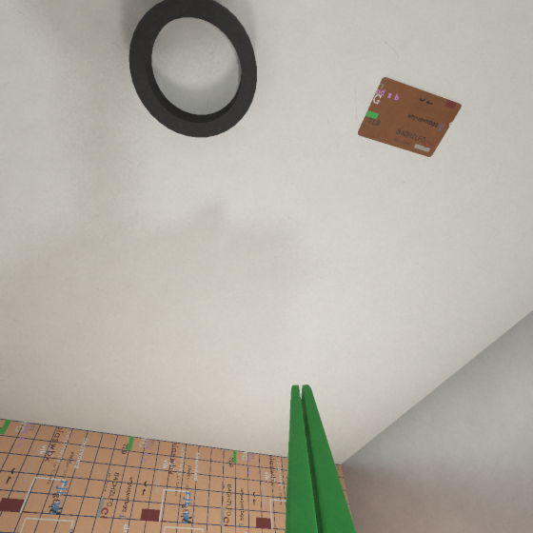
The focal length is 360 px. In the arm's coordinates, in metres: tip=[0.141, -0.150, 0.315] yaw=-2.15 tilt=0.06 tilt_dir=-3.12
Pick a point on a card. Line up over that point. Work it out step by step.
Card: pixel (407, 117)
Going straight down, the gripper lands at: (256, 100)
Offset right in the image ~ 0.146 m
Offset up in the image ~ -0.018 m
Image right, in the arm's axes = (cos(yaw), sin(yaw)) = (cos(-2.15), sin(-2.15)) = (-0.547, -0.837)
Image up, in the arm's axes = (-sin(yaw), cos(yaw)) = (0.837, -0.547)
Move = offset right * image right + offset up * image up = 0.146 * (-0.547, -0.837) + (-0.018) * (0.837, -0.547) = (-0.095, -0.112) m
New position = tip + move = (0.141, -0.150) + (-0.095, -0.112) = (0.046, -0.262) m
Length of the move = sqrt((-0.095)**2 + (-0.112)**2) = 0.147 m
Lined up before the move (within 0.02 m)? 0.147 >= 0.02, so no
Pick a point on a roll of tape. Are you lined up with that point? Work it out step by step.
Roll of tape: pixel (148, 80)
Going straight down, the gripper lands at: (256, 100)
Offset right in the image ~ -0.089 m
Offset up in the image ~ 0.022 m
Image right, in the arm's axes = (cos(yaw), sin(yaw)) = (cos(-2.15), sin(-2.15)) = (-0.547, -0.837)
Image up, in the arm's axes = (-sin(yaw), cos(yaw)) = (0.837, -0.547)
Move = offset right * image right + offset up * image up = -0.089 * (-0.547, -0.837) + 0.022 * (0.837, -0.547) = (0.067, 0.062) m
New position = tip + move = (0.141, -0.150) + (0.067, 0.062) = (0.208, -0.088) m
Length of the move = sqrt(0.067**2 + 0.062**2) = 0.091 m
Lined up (within 0.02 m)? 0.091 >= 0.02, so no
